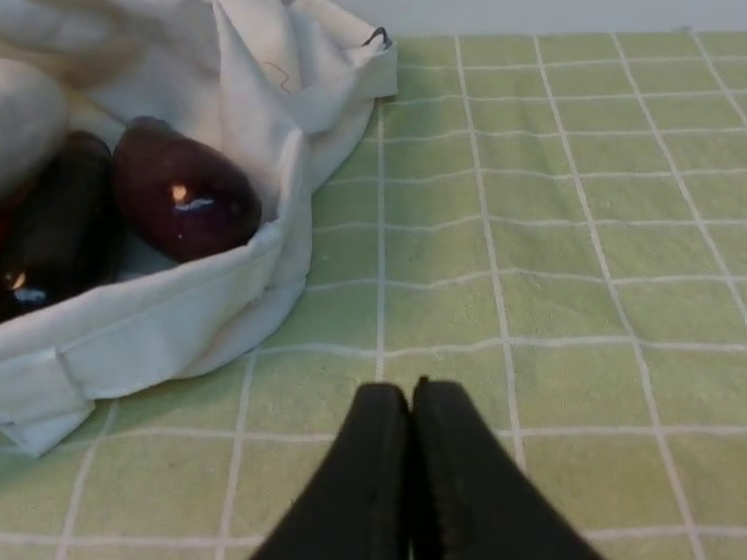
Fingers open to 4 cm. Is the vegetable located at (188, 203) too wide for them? Yes.
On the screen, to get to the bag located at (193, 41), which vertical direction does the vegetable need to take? Up.
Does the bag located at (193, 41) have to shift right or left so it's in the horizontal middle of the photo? Right.
